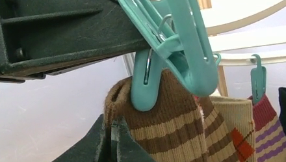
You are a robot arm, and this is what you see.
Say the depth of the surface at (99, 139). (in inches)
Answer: 4.1 in or so.
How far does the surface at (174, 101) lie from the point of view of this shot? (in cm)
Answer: The depth is 15.8 cm.
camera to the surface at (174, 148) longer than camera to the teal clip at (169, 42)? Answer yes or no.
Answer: yes
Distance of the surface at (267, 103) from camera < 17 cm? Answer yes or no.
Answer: no
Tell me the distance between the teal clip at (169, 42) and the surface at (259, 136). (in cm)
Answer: It's about 36.8 cm.
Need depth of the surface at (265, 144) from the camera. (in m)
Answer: 0.435 m or so.
